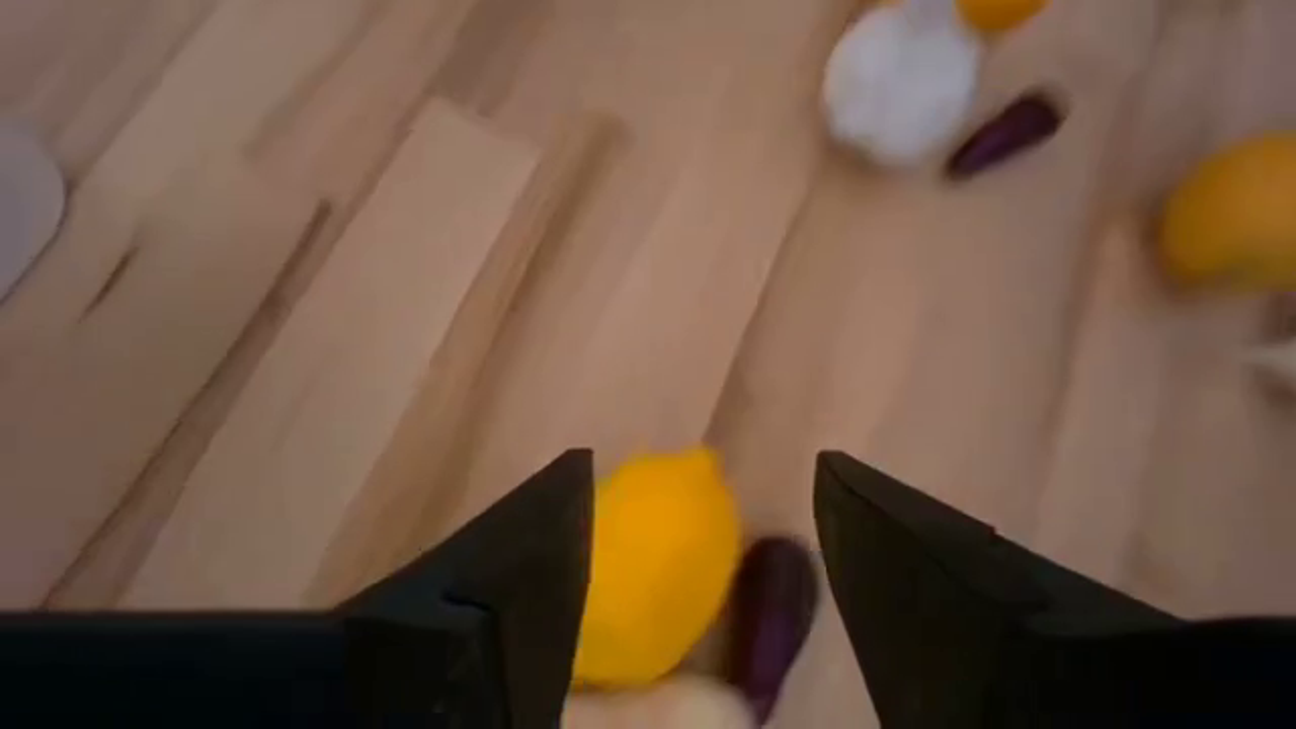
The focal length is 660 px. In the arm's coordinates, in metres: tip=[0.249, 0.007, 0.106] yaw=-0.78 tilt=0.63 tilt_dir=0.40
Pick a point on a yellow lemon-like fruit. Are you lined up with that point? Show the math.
Yellow lemon-like fruit: at (669, 535)
Where the gripper would land if it went straight down: (624, 500)
Error right in the picture ≈ 0.012 m
Error up in the picture ≈ -0.009 m
Picture right, in the arm's axes = (cos(yaw), sin(yaw)) = (cos(-0.78), sin(-0.78)) = (0.711, -0.703)
Picture up, in the arm's axes = (-sin(yaw), cos(yaw)) = (0.703, 0.711)
Move = error right × picture right + error up × picture up = 0.012 × (0.711, -0.703) + (-0.009) × (0.703, 0.711) = (0.002, -0.015) m
Target = tip + move = (0.249, 0.007) + (0.002, -0.015) = (0.251, -0.008) m
Length of the move = √(0.002² + (-0.015)²) = 0.015 m
Lined up (within 0.02 m)? 0.015 < 0.02, so yes
